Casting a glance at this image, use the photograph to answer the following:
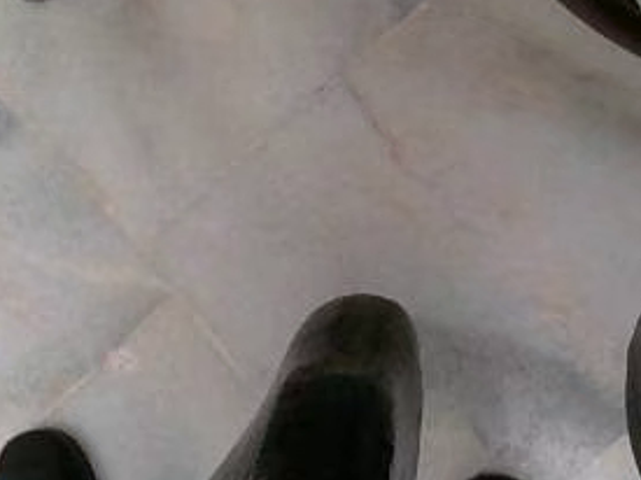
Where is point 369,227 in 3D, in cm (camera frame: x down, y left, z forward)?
(-0.8, -3.7, 67.7)

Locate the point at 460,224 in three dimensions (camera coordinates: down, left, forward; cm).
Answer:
(-1.0, -10.1, 66.6)

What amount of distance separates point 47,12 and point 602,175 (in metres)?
0.443

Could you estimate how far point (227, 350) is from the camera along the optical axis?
681 mm

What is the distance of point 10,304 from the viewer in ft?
2.356

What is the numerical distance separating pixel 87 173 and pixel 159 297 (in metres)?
0.112

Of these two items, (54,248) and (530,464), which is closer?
(530,464)

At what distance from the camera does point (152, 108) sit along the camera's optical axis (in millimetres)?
723

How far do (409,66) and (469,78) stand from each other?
0.149ft

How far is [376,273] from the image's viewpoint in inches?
26.41

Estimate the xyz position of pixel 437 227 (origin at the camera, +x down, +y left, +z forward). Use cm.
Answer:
(-0.8, -8.4, 66.8)

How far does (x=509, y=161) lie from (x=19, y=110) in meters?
0.376

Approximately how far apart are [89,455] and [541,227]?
1.193 feet

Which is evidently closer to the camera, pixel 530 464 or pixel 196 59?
pixel 530 464

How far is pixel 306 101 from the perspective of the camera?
701 millimetres

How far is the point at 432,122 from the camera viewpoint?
0.681 m

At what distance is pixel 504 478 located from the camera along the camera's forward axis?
633 mm

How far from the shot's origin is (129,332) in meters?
0.697

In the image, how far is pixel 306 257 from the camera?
2.238ft

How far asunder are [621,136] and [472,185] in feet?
0.362
